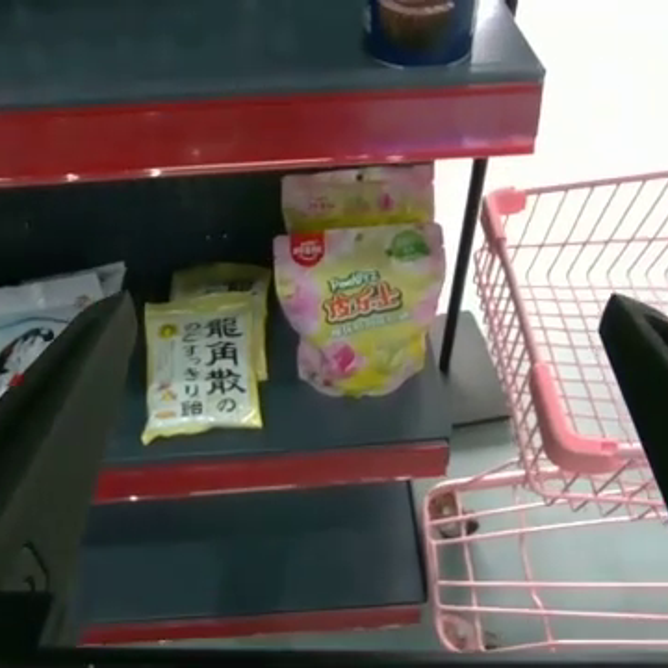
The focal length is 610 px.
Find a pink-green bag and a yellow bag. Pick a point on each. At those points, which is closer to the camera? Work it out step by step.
Pink-green bag: pixel (359, 295), depth ~ 62.2 cm
Yellow bag: pixel (199, 362), depth ~ 72.3 cm
Comparison: 62.2 < 72.3
Answer: pink-green bag
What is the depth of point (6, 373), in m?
0.692
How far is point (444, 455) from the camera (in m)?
0.687
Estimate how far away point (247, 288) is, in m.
0.789
